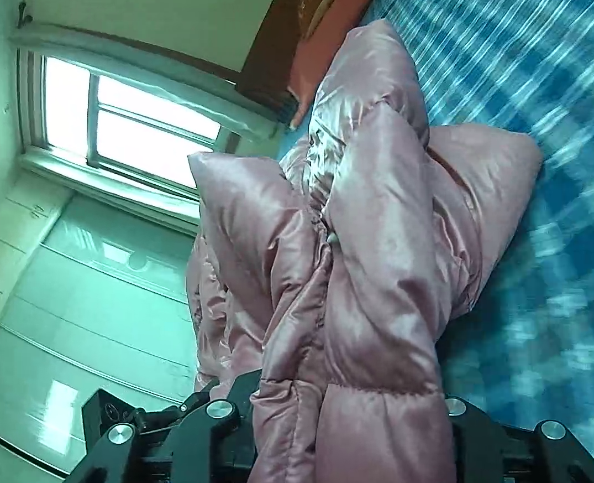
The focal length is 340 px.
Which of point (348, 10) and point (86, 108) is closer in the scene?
point (348, 10)

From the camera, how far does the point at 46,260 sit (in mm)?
2140

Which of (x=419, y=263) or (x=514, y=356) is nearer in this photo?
(x=419, y=263)

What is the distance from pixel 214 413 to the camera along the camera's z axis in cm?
7.8

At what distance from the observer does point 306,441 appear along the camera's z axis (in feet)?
0.245

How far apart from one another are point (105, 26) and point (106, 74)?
358 mm

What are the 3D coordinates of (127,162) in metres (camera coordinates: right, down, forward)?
(-1.411, -0.657, 2.518)

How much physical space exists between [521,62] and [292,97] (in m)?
1.724

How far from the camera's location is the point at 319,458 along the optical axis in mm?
69

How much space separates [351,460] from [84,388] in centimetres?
248.8

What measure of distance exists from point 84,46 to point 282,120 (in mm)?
1416

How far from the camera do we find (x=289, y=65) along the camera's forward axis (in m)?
1.625

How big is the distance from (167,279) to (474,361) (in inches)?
103.80

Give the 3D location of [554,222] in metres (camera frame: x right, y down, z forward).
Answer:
(0.104, -0.009, 0.109)

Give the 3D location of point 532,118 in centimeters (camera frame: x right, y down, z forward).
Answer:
(11.9, -6.6, 13.6)

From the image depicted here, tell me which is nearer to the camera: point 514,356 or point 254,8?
point 514,356

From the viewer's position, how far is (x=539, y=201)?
0.121 meters

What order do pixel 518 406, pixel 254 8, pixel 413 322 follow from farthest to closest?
pixel 254 8 → pixel 518 406 → pixel 413 322

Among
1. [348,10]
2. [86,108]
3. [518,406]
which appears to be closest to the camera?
[518,406]

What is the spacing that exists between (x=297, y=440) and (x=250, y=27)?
1934 mm

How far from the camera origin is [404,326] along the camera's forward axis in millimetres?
72

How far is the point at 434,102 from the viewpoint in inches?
9.90

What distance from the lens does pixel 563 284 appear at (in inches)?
3.80
